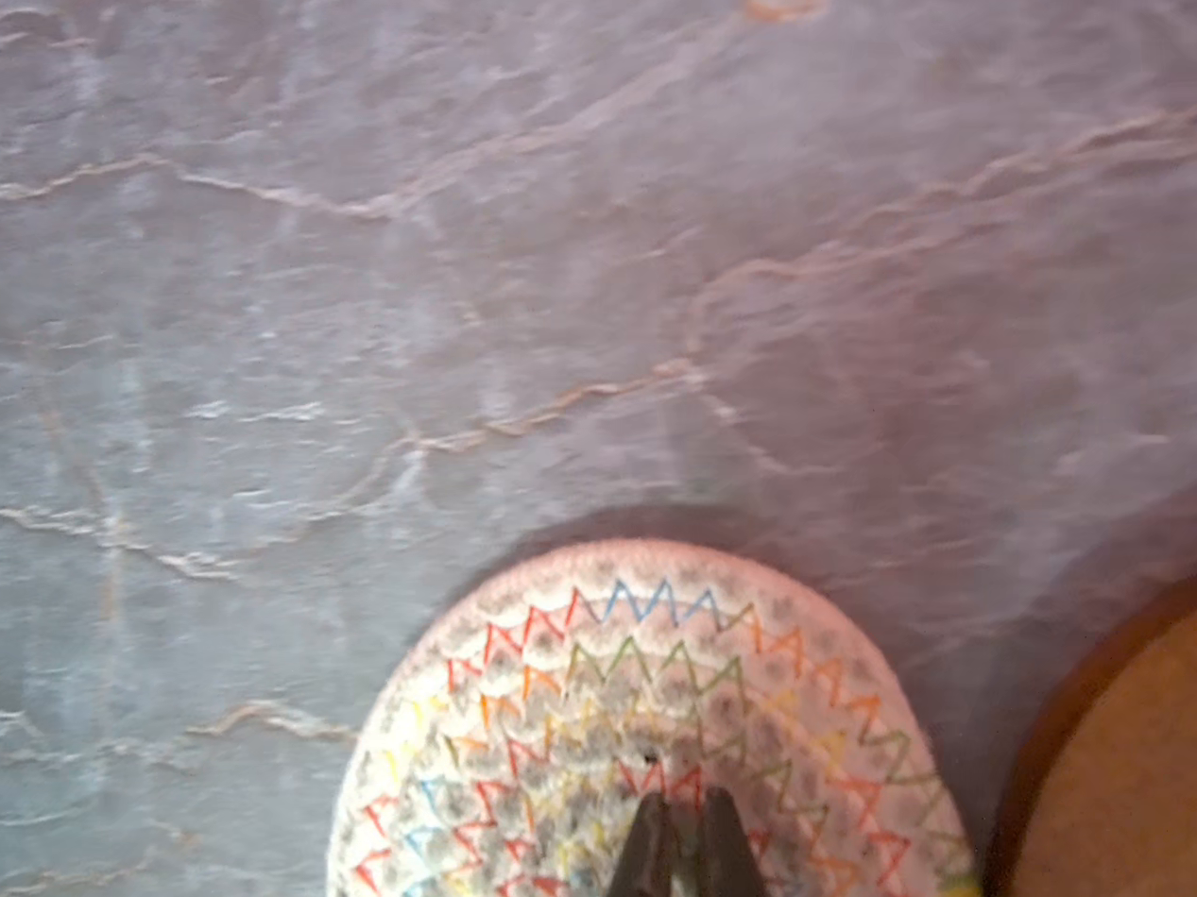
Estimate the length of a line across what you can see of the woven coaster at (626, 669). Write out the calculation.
Physical size ≈ 9.7 cm
Edge pixels: (339, 797), (949, 797)
Apparent size = 949 - 339 = 610 px
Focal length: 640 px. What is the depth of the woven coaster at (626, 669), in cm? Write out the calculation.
Depth = focal length × physical size / apparent size = 640 × 9.7 / 610 = 10.2 cm
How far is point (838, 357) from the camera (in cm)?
10.5
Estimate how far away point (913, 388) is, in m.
0.10
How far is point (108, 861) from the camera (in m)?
0.12
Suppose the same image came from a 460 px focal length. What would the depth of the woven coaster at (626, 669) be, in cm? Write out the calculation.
Depth = focal length × physical size / apparent size = 460 × 9.7 / 610 = 7.3 cm
